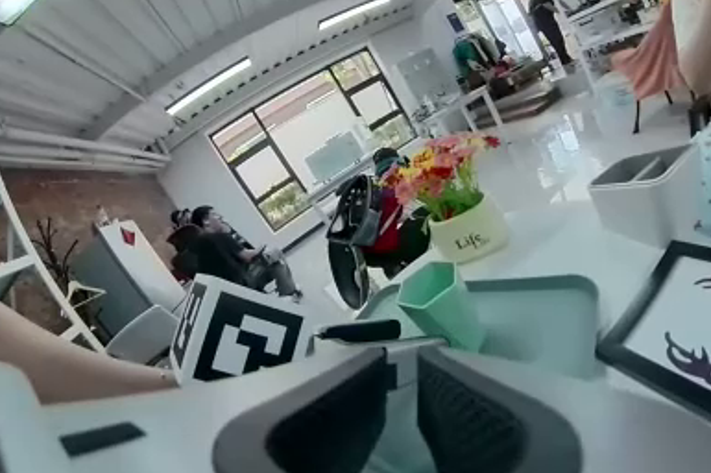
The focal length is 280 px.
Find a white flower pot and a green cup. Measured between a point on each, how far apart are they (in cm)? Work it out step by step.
White flower pot: at (469, 237), depth ≈ 41.1 cm
Green cup: at (436, 300), depth ≈ 23.9 cm
Difference across the image ≈ 8.4 cm
Depth difference = 41.1 − 23.9 = 17.2 cm
Total distance = √(difference across the image² + depth difference²) = √(8.4² + 17.2²) = 19.1 cm
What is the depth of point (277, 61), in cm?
383.3
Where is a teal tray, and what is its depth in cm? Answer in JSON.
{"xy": [543, 322], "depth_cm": 25.1}
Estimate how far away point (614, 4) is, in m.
2.01
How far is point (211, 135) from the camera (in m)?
3.90
